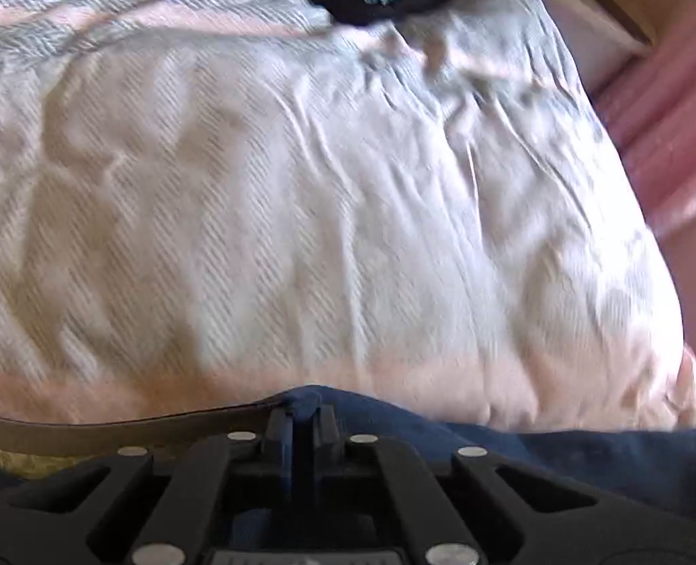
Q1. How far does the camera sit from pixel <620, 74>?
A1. roughly 66.4 cm

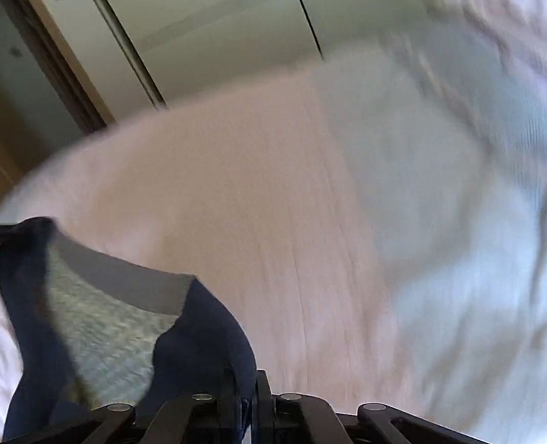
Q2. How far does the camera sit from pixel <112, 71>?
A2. roughly 178.9 cm

